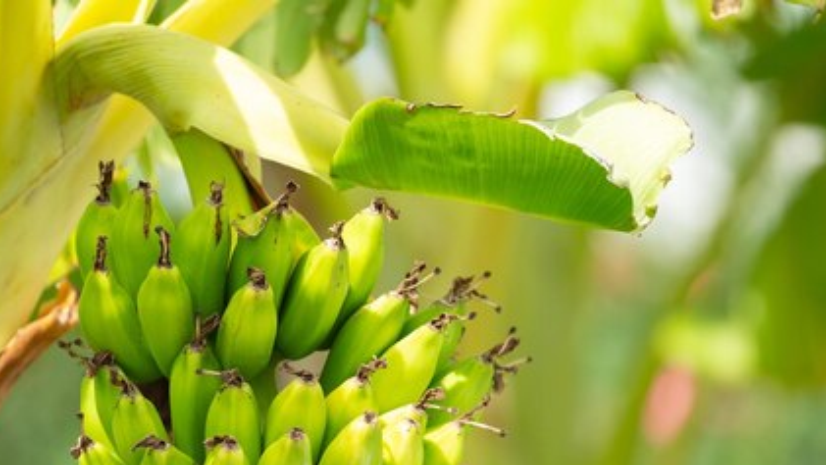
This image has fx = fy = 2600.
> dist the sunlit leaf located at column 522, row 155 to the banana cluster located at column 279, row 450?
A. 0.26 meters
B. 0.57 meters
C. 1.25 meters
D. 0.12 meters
A
